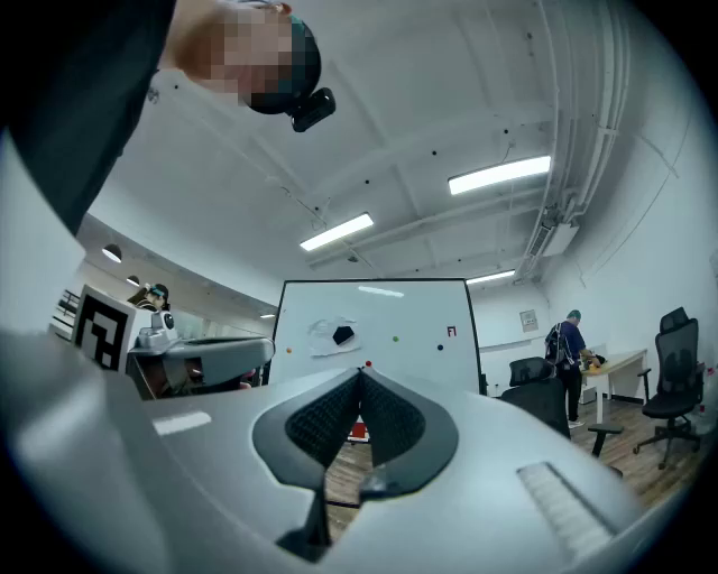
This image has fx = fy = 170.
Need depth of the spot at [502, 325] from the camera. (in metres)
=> Looks like 3.65 m.
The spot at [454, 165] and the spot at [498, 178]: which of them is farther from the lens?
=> The spot at [454, 165] is deeper.
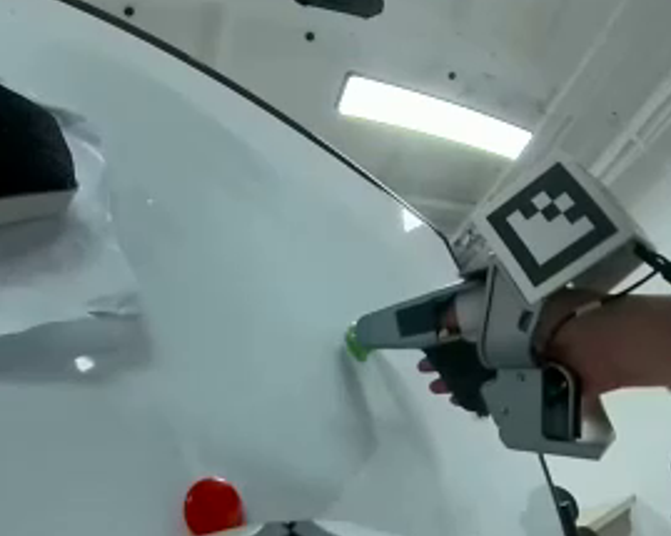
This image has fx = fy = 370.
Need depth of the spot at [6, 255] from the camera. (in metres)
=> Looks like 0.14 m.
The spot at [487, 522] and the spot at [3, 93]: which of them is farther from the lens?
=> The spot at [487, 522] is deeper.
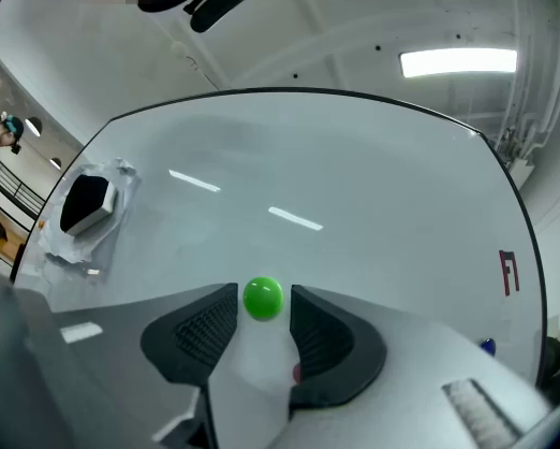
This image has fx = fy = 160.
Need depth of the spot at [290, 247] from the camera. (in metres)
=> Looks like 0.14 m.
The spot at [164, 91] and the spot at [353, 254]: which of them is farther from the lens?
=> The spot at [164, 91] is deeper.
